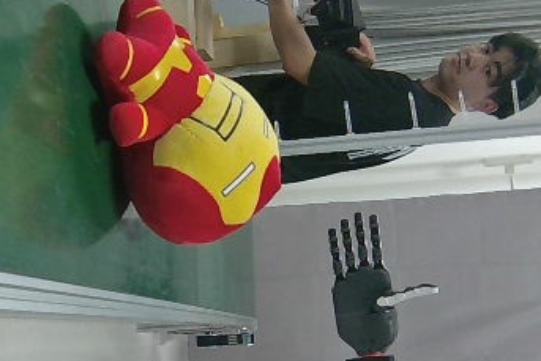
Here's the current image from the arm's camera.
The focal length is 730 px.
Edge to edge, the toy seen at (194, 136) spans 0.104 m.
